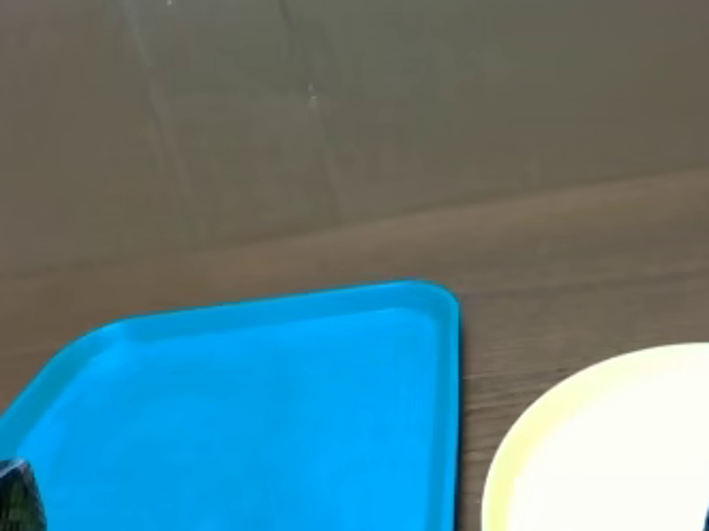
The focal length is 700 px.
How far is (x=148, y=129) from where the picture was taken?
2.124ft

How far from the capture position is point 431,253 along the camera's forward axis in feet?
1.810

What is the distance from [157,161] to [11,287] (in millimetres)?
214

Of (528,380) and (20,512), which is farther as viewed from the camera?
(528,380)

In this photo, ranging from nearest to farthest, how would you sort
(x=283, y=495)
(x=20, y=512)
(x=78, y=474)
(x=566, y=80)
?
(x=20, y=512) < (x=283, y=495) < (x=78, y=474) < (x=566, y=80)

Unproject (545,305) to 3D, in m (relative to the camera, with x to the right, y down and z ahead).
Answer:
(0.125, 0.026, 0.451)

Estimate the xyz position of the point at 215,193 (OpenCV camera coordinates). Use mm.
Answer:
(-132, -69, 665)

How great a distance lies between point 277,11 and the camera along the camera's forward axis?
57.6 centimetres

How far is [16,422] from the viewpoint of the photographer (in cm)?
46.4

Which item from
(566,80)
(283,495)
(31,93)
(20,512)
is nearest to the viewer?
(20,512)

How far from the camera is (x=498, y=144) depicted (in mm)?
596

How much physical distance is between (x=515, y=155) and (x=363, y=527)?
37.4 centimetres

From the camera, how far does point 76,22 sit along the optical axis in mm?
611

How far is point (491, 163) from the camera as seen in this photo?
60.4 centimetres

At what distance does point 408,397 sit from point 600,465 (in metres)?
0.120

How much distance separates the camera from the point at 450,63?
57.0cm

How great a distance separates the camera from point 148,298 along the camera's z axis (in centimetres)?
61.1

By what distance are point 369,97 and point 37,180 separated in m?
0.348

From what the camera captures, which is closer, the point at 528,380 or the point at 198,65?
the point at 528,380

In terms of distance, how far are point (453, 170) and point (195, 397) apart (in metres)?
0.301

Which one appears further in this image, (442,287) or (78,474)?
(442,287)

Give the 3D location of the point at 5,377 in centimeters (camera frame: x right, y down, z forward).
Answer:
(-27.1, 8.7, 54.7)

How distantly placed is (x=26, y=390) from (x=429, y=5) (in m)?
0.418
